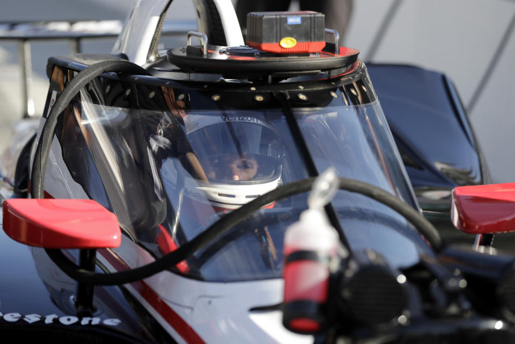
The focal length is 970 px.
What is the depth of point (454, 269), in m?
1.930
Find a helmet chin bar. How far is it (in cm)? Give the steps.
Position in the image: (228, 192)
Endpoints: (184, 193), (280, 185)
Size in the image = √((280 - 184)² + (193 - 185)²) = 96 px
Actual size ≈ 24.6 cm
Distance from the camera = focal length × actual size / size in the image = 970 × 24.6 / 96 = 248.6 cm
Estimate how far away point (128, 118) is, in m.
2.635
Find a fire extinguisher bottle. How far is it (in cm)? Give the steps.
Position in the image: (308, 270)
Endpoints: (301, 332), (315, 209)
Size in the image = √((315 - 301)² + (332 - 209)²) = 124 px
Actual size ≈ 23.3 cm
Distance from the camera = focal length × actual size / size in the image = 970 × 23.3 / 124 = 182.3 cm
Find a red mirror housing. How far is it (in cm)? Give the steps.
Position in the image: (61, 223)
Endpoints: (3, 216), (120, 230)
Size in the image = √((120 - 3)² + (230 - 216)²) = 118 px
Actual size ≈ 28.4 cm
Distance from the camera = focal length × actual size / size in the image = 970 × 28.4 / 118 = 233.5 cm
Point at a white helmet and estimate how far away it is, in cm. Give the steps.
Position in the image: (233, 158)
Endpoints: (193, 115), (265, 192)
Size in the image = √((265 - 193)² + (192 - 115)²) = 105 px
Actual size ≈ 27.3 cm
Distance from the camera = focal length × actual size / size in the image = 970 × 27.3 / 105 = 252.2 cm
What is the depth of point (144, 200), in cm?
253.4
